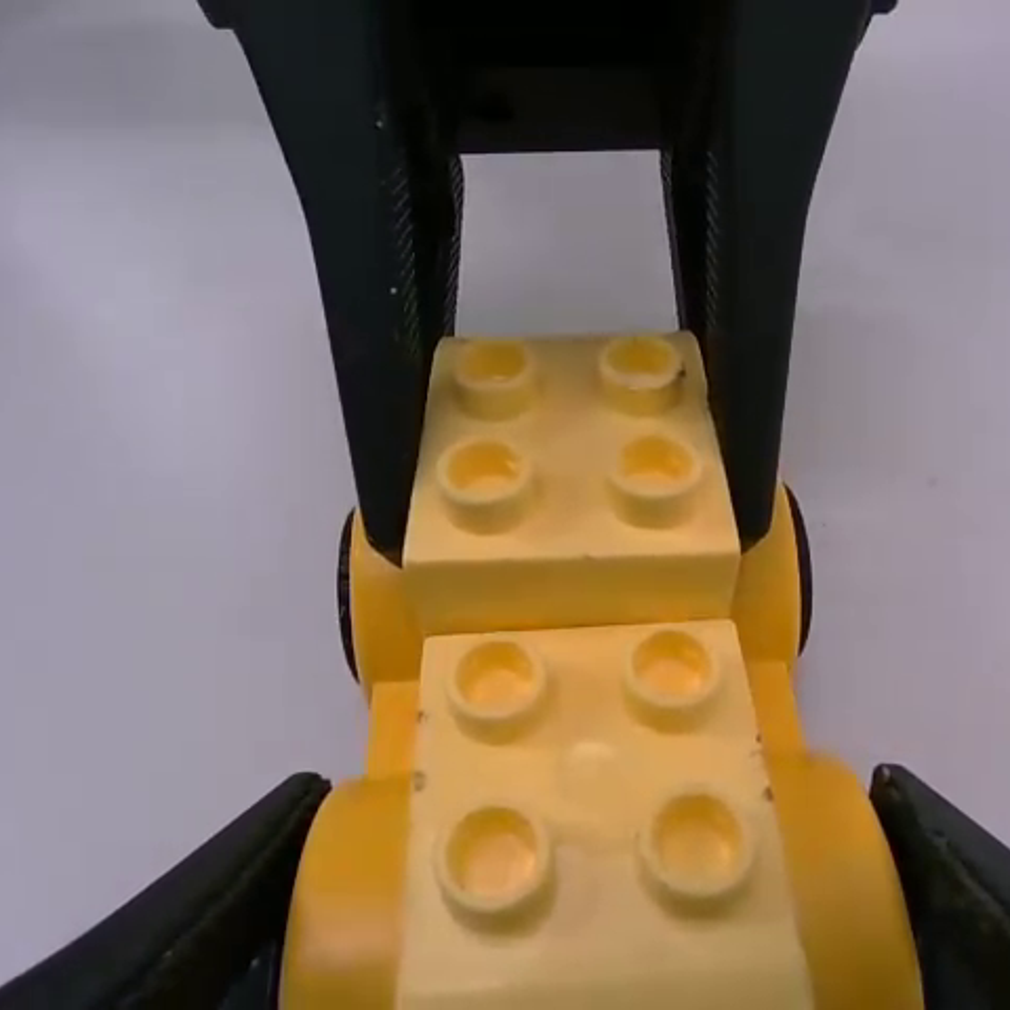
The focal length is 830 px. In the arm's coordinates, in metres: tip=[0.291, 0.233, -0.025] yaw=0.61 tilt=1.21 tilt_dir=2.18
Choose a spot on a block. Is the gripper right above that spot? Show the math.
Block: pixel (571, 506)
Spot straight below the gripper: (595, 817)
Offset right in the image ~ -0.002 m
Offset up in the image ~ 0.020 m
Image right, in the arm's axes = (cos(yaw), sin(yaw)) = (cos(0.61), sin(0.61)) = (0.820, 0.573)
Image up, in the arm's axes = (-sin(yaw), cos(yaw)) = (-0.573, 0.820)
Move = offset right * image right + offset up * image up = -0.002 * (0.820, 0.573) + 0.020 * (-0.573, 0.820) = (-0.013, 0.015) m
Target = tip + move = (0.291, 0.233) + (-0.013, 0.015) = (0.278, 0.248) m
Length of the move = sqrt((-0.013)**2 + 0.015**2) = 0.01985 m
Lined up (within 0.02 m)? 0.01985 < 0.02, so yes
